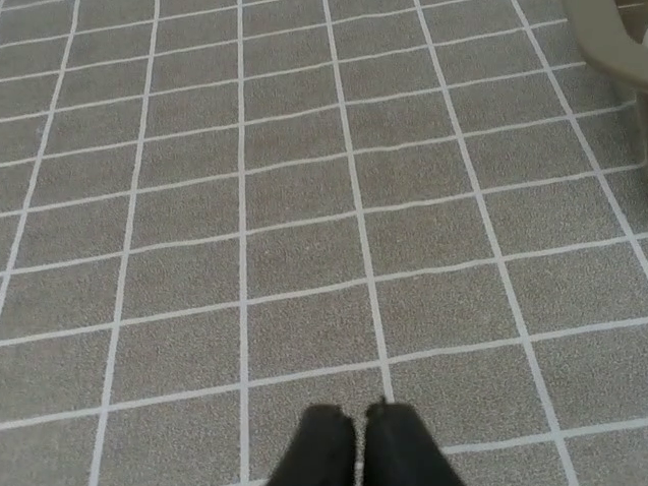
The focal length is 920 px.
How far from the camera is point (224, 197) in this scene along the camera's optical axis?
384mm

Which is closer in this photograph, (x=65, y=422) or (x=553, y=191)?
(x=65, y=422)

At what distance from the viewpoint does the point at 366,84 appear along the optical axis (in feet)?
1.433

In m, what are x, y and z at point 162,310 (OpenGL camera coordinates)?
(-0.059, -0.025, -0.339)

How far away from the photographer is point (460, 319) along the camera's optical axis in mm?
318

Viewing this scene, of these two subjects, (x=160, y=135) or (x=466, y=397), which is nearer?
(x=466, y=397)

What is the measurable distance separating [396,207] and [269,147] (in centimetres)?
7.3

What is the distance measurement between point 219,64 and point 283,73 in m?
0.036

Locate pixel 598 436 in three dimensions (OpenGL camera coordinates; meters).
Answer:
(0.083, -0.059, -0.277)

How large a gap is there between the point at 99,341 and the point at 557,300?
163 millimetres

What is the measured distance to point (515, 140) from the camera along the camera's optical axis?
1.284ft

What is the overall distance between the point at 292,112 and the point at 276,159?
36 millimetres

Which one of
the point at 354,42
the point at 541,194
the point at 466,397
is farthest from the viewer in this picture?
the point at 354,42

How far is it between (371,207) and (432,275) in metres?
0.046

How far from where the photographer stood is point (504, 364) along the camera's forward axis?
0.987 feet

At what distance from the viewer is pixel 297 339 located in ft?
1.050

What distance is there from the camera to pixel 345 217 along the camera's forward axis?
1.202 feet

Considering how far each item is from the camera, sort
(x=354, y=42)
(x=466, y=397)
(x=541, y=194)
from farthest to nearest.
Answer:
1. (x=354, y=42)
2. (x=541, y=194)
3. (x=466, y=397)

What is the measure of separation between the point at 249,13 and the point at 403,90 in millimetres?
120

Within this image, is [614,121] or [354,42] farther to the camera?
[354,42]

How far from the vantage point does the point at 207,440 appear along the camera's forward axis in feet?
0.960

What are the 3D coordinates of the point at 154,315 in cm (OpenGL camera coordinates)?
(-6.2, -2.7, -33.7)

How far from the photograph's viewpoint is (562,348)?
0.303 metres
